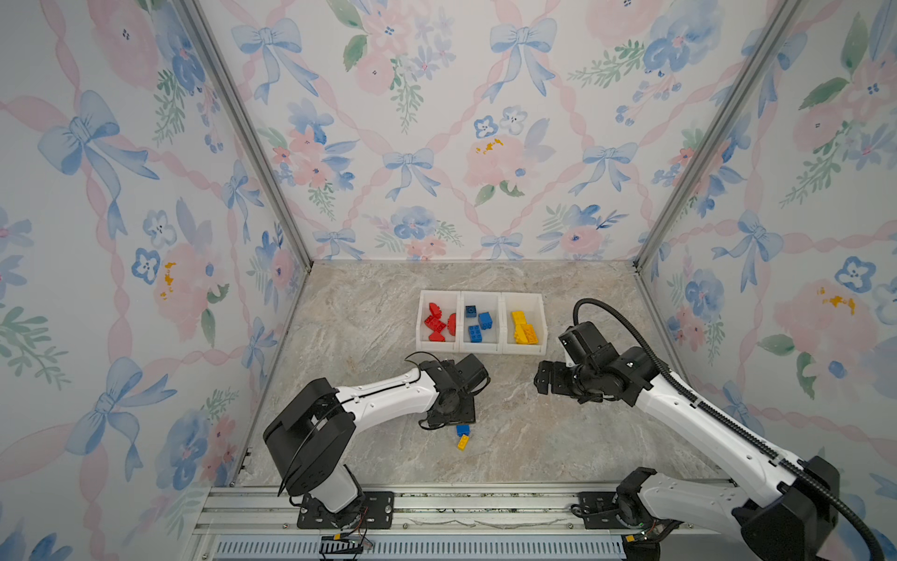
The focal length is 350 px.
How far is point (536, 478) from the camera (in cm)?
80.1
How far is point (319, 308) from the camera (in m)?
1.108
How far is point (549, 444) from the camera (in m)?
0.850
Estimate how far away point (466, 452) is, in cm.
83.3
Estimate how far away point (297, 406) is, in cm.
47.2
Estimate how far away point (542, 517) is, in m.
0.754
